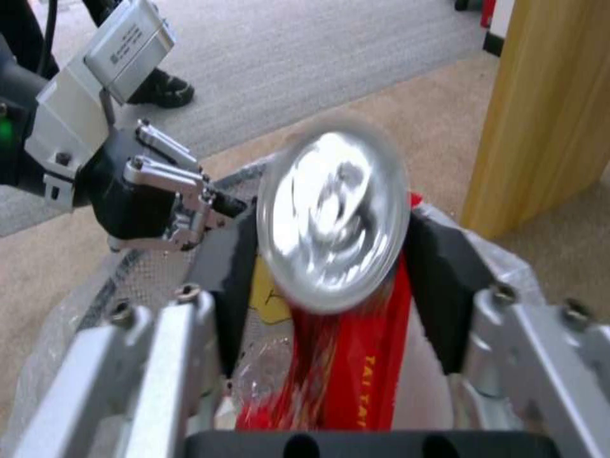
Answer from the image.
[request] Using depth, how far is the point at 436,23 from the point at 549,86 in feet? Round it.
[reply] 4
[request] how far away is the point at 401,28 from the point at 154,198
Measure in feet. Round it.
[reply] 5
[request] The point at 549,86 nearer to the lens than the point at 401,28? (Y/N)
[reply] Y
[request] Compare the depth of the point at 154,198 and the point at 436,23; which is closer to the camera?
[reply] point at 154,198
[request] How far away from the viewer does the point at 240,57 sit in feet? Round it.
[reply] 5
[request] Let me know the depth of the point at 407,30. Measure in feet. Round it.
[reply] 5
[request] Where along the depth axis is the point at 239,65, counting from the camera in feet? Round it.
[reply] 5
